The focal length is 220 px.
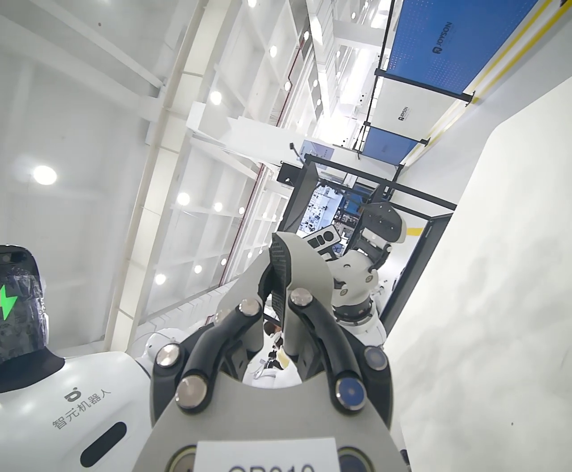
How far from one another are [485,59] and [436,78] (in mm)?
459

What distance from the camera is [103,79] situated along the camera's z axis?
221.1cm

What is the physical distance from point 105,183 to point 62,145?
0.656 meters

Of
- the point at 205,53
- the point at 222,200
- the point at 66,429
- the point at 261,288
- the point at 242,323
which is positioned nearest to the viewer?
the point at 242,323

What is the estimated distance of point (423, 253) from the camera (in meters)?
0.912

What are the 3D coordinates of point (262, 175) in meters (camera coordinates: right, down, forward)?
(-0.457, -1.431, 5.098)

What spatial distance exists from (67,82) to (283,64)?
369.0cm

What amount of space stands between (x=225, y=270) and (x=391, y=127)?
4734 millimetres

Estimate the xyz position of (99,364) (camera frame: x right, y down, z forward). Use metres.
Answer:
(-0.329, 0.231, 0.371)

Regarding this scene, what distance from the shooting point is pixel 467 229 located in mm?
402

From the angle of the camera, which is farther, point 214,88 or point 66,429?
point 214,88

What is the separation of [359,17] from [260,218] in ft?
16.878

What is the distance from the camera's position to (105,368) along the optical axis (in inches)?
14.44

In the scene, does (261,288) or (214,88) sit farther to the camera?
(214,88)

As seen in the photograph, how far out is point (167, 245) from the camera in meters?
3.710

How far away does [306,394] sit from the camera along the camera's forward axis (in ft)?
0.193

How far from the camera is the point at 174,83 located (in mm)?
2725

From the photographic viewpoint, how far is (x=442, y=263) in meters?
0.447

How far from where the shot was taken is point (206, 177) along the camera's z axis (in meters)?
3.895

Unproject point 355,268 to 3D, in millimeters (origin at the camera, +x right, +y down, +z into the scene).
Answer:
(92, 41, 270)

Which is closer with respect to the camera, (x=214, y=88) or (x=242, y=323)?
(x=242, y=323)

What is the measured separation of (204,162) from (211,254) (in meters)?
2.126

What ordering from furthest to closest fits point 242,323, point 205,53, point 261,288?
point 205,53, point 261,288, point 242,323
